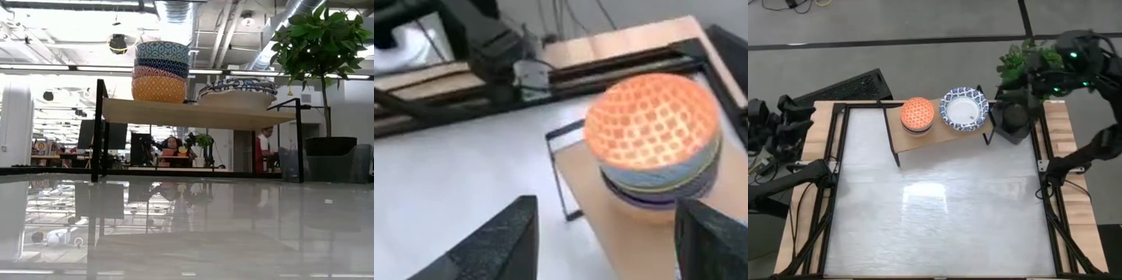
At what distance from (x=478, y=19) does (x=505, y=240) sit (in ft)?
2.39

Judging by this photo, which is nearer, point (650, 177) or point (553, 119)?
point (650, 177)

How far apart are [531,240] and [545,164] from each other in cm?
66.8

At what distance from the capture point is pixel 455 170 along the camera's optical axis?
78.2 cm

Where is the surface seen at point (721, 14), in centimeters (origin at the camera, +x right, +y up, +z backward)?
(82.5, 64.5, -238.3)

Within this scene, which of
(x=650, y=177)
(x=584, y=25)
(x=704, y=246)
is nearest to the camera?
(x=704, y=246)

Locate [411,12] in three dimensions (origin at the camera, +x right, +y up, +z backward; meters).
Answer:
(-0.262, 0.225, -0.813)

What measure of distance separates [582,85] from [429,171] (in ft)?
1.02

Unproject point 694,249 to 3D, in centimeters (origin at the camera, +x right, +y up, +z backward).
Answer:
(2.7, -2.2, -9.4)

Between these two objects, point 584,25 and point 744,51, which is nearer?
point 744,51

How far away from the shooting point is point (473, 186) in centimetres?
75.4

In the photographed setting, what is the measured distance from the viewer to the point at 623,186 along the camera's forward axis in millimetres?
430

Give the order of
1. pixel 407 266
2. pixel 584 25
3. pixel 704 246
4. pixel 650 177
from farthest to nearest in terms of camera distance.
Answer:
pixel 584 25 > pixel 407 266 > pixel 650 177 > pixel 704 246

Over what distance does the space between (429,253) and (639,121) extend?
1.354 ft

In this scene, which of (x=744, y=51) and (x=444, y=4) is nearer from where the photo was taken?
(x=444, y=4)

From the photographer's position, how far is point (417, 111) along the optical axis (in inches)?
32.82

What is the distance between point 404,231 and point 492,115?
10.27 inches

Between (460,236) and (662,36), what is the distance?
55.4cm

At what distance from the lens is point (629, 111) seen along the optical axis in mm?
438

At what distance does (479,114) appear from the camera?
2.790ft

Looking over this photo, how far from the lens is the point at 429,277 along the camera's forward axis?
0.07m

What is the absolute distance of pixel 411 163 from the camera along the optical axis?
805 millimetres

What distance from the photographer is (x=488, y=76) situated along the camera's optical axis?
79.7cm
